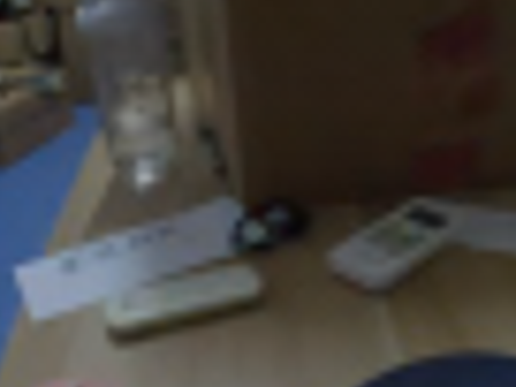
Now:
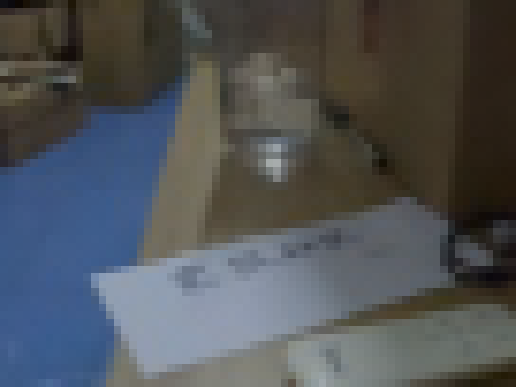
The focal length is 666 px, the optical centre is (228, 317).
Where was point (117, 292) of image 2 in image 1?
[27, 276]
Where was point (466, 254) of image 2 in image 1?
[248, 232]
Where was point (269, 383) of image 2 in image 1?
[97, 320]
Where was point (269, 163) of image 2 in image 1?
[141, 178]
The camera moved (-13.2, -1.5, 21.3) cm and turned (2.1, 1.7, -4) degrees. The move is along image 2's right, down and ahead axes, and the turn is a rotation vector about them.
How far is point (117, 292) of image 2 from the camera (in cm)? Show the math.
Match in image 1: (27, 276)
Lens distortion: too large to triangulate
Estimated depth ≈ 34.6 cm
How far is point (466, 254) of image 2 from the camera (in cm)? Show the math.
Match in image 1: (248, 232)
Lens distortion: too large to triangulate
Estimated depth ≈ 36.6 cm
